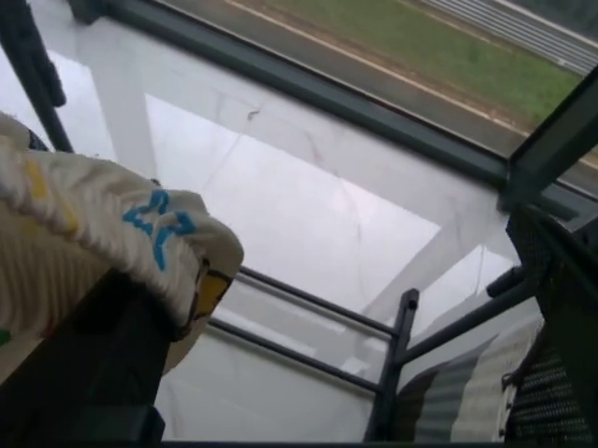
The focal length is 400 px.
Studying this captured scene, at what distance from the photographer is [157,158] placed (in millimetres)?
1078

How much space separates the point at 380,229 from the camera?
1101 millimetres

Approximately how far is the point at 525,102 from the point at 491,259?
1.475 feet

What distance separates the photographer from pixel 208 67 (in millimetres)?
1240

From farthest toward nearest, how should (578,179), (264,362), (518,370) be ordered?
(578,179)
(264,362)
(518,370)

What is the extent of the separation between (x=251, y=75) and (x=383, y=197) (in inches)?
21.65

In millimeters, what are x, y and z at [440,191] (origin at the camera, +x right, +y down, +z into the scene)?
(425, -99, 1191)

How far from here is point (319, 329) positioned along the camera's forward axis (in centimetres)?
95.4

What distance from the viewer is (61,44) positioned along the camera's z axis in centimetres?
115.4

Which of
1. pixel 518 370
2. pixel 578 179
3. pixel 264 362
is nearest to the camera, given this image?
pixel 518 370

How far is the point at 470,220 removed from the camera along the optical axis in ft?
3.801

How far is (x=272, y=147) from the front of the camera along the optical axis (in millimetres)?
1158

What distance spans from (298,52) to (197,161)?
45.0cm

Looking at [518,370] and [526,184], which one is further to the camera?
[526,184]

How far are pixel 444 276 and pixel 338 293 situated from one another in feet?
0.983

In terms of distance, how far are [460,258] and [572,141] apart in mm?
408

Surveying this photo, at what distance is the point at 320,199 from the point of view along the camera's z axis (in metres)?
1.113

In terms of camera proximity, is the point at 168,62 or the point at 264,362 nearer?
the point at 264,362

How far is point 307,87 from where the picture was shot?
1210 millimetres

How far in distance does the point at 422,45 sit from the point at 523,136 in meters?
0.418

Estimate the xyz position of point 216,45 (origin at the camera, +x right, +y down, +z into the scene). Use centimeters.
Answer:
(-24.4, -53.1, 121.4)

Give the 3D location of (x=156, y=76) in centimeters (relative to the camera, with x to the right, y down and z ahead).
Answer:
(-40.8, -42.4, 118.4)

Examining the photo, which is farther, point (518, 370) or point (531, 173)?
point (531, 173)
